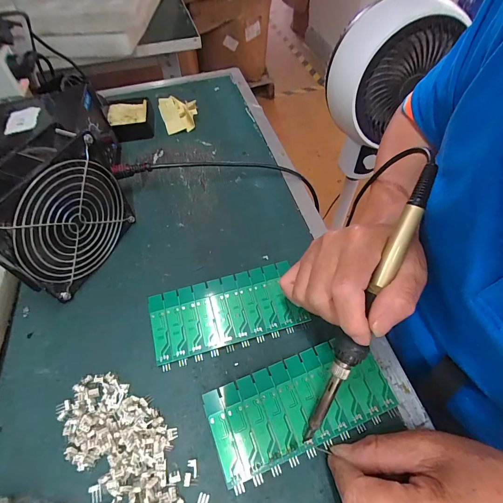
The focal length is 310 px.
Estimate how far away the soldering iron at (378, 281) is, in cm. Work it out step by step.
Edge pixels: (422, 147), (303, 442)
Physical span across the view ≈ 21.8 cm
Apparent span = sqrt((422 - 303)^2 + (442 - 147)^2) = 318 px
Depth = focal length * physical span / apparent span = 310 * 21.8 / 318 = 21.3 cm
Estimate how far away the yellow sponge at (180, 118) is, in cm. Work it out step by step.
Edge pixels: (171, 95), (171, 135)
Physical span across the view ≈ 6.0 cm
Apparent span = 135 - 95 = 40 px
Depth = focal length * physical span / apparent span = 310 * 6.0 / 40 = 46.5 cm
